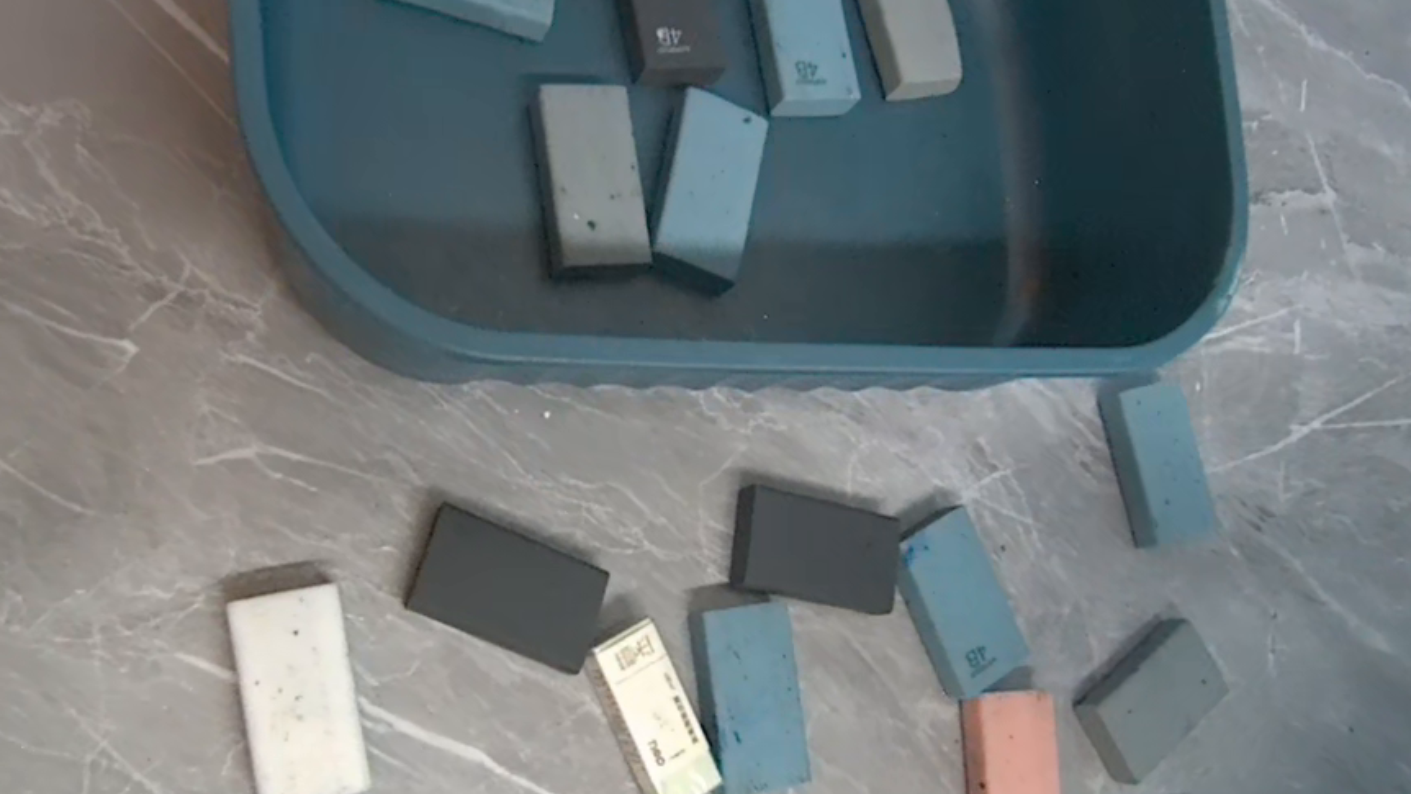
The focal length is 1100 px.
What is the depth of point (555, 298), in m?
0.281
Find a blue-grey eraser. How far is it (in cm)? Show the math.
Location: (951, 580)
Endpoints: (924, 524), (995, 688)
Size in the image = sqrt((995 - 924)**2 + (688 - 524)**2) = 179 px
True size ~ 4.6 cm
Depth = focal length * true size / size in the image = 1100 * 4.6 / 179 = 28.3 cm
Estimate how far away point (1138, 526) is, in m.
0.333
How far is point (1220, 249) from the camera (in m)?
0.273
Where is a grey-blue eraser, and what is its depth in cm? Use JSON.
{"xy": [745, 636], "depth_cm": 27.8}
